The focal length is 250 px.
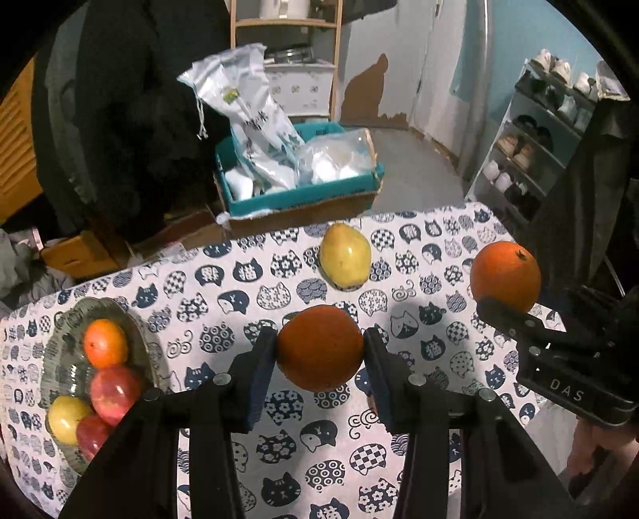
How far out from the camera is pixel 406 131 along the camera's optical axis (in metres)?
1.607

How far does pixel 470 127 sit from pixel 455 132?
0.872 feet

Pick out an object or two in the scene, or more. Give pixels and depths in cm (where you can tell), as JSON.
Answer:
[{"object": "teal box", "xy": [300, 196], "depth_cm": 46.7}, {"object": "glass fruit bowl", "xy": [56, 331]}, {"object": "shoe rack", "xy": [551, 132]}, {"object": "table", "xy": [459, 236], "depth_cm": 39.8}, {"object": "yellow pear", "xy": [346, 256], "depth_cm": 28.6}, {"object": "dark garment", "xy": [132, 112]}]

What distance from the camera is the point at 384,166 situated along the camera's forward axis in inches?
48.25

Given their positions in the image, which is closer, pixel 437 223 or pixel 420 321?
pixel 420 321

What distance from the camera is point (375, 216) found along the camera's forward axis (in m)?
0.381

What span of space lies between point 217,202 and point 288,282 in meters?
0.526

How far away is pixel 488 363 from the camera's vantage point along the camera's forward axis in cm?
27.3

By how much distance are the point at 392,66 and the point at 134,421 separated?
1873 millimetres

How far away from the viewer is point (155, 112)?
359 mm

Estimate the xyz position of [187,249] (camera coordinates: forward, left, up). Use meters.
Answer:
(0.620, 0.368, 0.057)

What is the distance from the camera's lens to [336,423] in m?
0.225

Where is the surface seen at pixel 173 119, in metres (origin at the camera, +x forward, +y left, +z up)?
(0.384, 0.308, 0.320)

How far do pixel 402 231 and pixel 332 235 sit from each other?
0.471 ft

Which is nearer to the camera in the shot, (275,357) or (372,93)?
(275,357)

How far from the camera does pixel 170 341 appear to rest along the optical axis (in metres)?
0.245

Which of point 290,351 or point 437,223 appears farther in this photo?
point 437,223

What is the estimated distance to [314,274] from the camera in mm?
328
